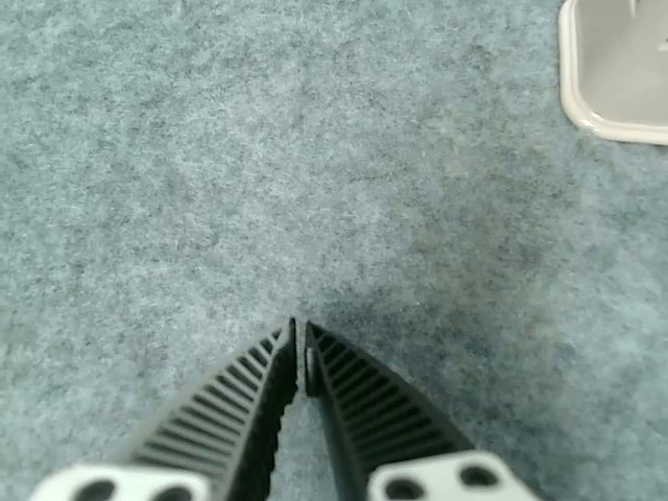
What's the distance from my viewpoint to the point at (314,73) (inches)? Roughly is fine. 7
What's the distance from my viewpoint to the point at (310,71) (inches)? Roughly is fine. 7
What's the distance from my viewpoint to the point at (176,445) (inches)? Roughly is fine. 3
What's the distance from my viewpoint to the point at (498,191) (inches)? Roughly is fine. 7
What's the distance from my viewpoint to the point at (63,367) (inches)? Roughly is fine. 6
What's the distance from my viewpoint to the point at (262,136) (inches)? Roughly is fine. 7
